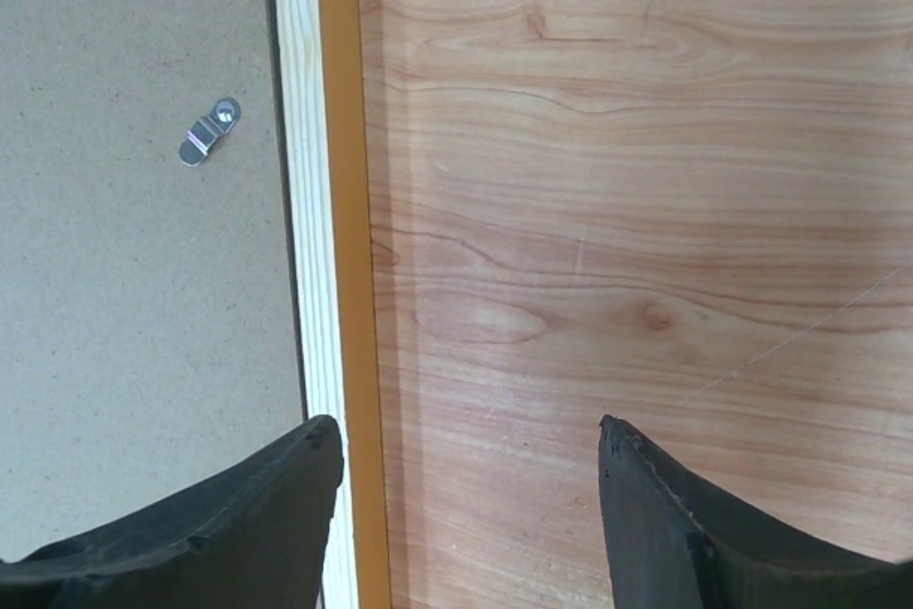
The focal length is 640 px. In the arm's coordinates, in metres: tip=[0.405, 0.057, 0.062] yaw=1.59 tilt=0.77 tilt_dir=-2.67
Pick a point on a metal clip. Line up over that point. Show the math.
Metal clip: at (192, 150)
Where the gripper would land: (530, 386)
Error right in the picture ≈ -0.120 m
Error up in the picture ≈ 0.073 m
Picture right, in the arm's axes = (cos(yaw), sin(yaw)) = (cos(1.59), sin(1.59)) = (-0.019, 1.000)
Picture up, in the arm's axes = (-sin(yaw), cos(yaw)) = (-1.000, -0.019)
Move = error right * picture right + error up * picture up = -0.120 * (-0.019, 1.000) + 0.073 * (-1.000, -0.019) = (-0.071, -0.121) m
Goal = tip + move = (0.405, 0.057) + (-0.071, -0.121) = (0.334, -0.064) m
Length of the move = sqrt((-0.071)^2 + (-0.121)^2) = 0.140 m
Already lined up (within 0.02 m)? 0.140 >= 0.02, so no
